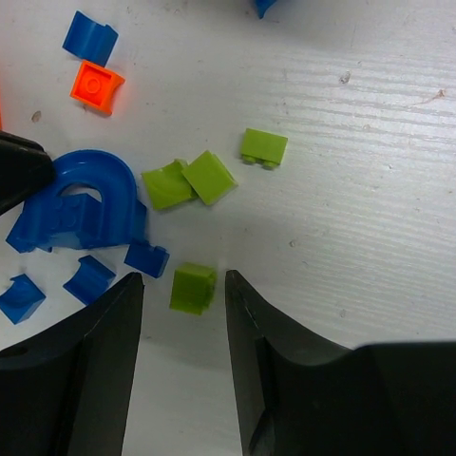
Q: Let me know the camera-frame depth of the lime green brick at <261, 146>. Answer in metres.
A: 0.139 m
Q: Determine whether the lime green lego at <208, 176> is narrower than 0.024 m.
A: Yes
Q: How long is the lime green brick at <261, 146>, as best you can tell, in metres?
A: 0.016 m
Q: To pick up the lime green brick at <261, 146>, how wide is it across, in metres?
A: 0.011 m
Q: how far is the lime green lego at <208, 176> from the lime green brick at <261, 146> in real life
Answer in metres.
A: 0.023 m
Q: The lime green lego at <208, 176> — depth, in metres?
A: 0.137 m
